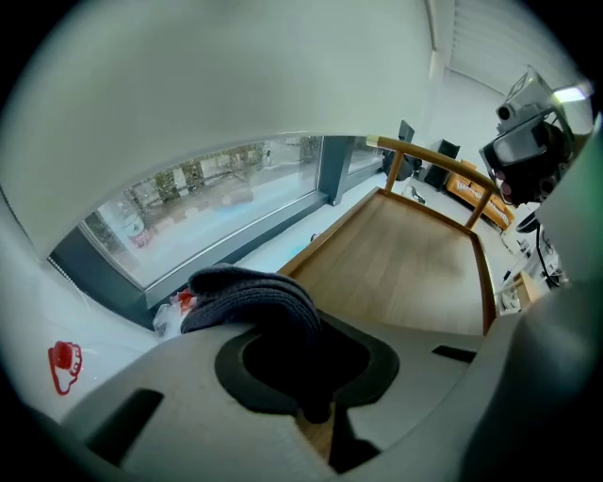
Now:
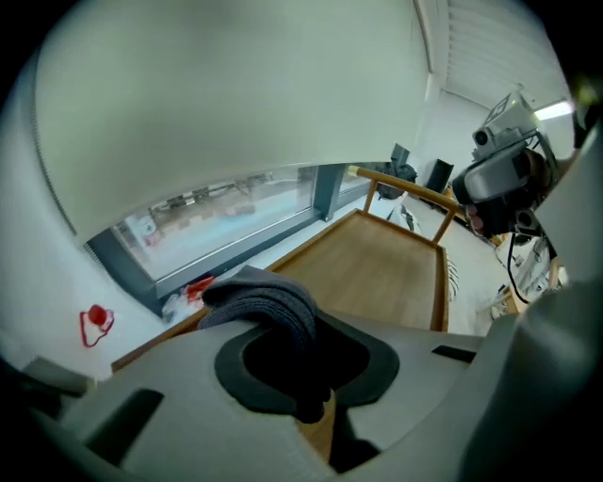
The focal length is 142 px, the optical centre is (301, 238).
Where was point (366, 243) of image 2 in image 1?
[396, 229]
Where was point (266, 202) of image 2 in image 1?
[265, 188]
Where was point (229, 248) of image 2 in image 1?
[227, 241]
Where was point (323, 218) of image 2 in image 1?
[330, 202]
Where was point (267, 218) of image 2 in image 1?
[268, 205]
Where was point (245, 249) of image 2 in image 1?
[245, 241]
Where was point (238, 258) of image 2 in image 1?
[238, 252]
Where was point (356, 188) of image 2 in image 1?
[363, 169]
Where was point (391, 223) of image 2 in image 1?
[419, 204]
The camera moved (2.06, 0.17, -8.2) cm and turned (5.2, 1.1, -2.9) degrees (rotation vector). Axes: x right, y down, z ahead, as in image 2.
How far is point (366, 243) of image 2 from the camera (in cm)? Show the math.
Match in image 1: (396, 229)
Lens distortion: too large to triangulate
Depth by eye ≈ 32.7 cm
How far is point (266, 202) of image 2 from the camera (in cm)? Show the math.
Match in image 1: (265, 188)
Lens distortion: small
With the camera's turn undone = (265, 188) rotated by (-5.2, -1.1, 2.9) degrees = (265, 200)
Parallax in y = 200 − 202 = -2 px, too small to triangulate
Depth by eye ≈ 66.2 cm
